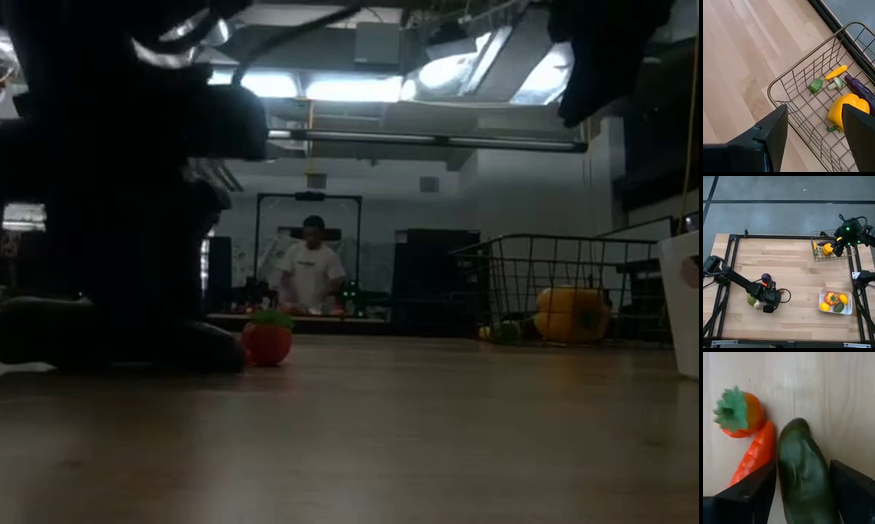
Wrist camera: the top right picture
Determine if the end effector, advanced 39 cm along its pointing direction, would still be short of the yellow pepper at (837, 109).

no

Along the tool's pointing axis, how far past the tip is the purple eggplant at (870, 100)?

about 0.208 m

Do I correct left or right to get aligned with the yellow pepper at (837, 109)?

right

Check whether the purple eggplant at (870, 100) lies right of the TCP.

yes

